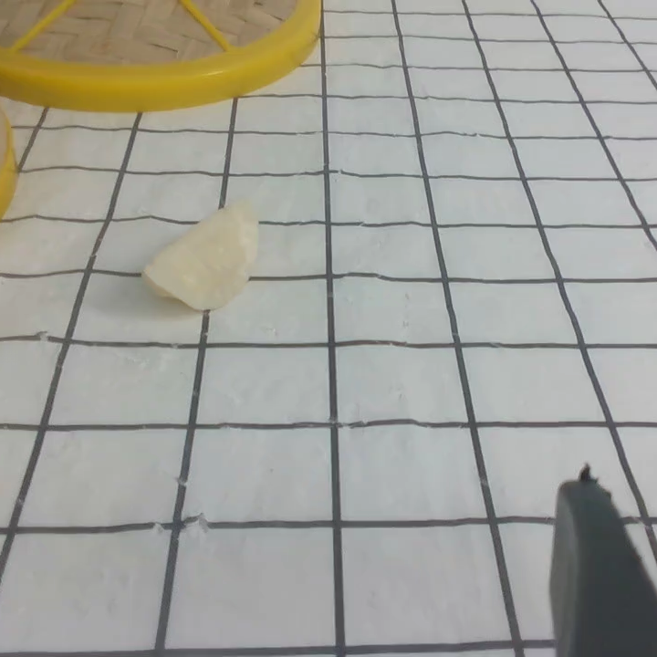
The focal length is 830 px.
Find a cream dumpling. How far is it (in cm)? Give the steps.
Position in the image: (205, 259)
Edge pixels: (188, 230), (235, 295)
Span in the image = √((235 − 188)² + (295 − 230)²) = 80 px
Real span ≈ 3.1 cm
Distance = focal length × real span ÷ span in the image = 830 × 3.1 ÷ 80 = 32.2 cm
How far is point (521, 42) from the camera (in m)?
0.509
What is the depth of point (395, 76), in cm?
47.1
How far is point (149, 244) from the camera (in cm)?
35.2
